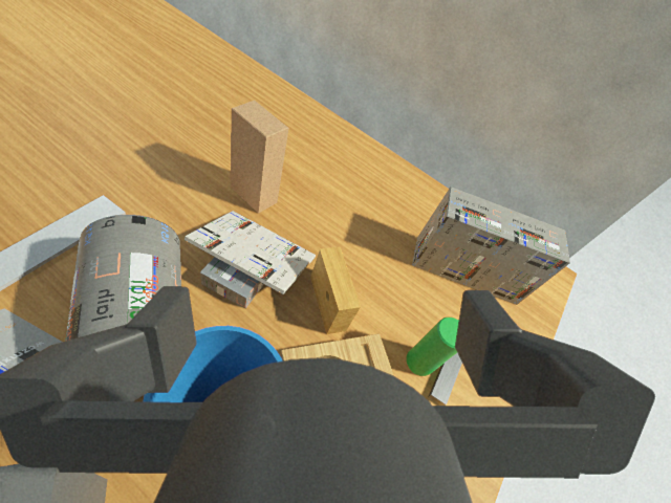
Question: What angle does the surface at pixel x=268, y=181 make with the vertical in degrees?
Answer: 0

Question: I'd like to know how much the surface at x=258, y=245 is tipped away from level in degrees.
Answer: 24

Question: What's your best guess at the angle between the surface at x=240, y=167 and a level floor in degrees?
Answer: 90

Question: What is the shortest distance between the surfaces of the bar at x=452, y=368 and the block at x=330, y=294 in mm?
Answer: 93

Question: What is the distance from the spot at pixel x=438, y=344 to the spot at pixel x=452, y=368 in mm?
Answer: 67

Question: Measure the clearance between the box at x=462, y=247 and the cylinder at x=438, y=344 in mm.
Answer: 95

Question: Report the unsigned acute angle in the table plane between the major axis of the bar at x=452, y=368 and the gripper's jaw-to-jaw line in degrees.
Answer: 59

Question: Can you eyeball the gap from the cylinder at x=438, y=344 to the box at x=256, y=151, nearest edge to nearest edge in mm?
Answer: 214

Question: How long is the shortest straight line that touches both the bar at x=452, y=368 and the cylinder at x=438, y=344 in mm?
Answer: 6

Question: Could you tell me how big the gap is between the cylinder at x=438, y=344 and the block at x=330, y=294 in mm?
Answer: 61

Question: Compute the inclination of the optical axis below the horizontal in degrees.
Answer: 51

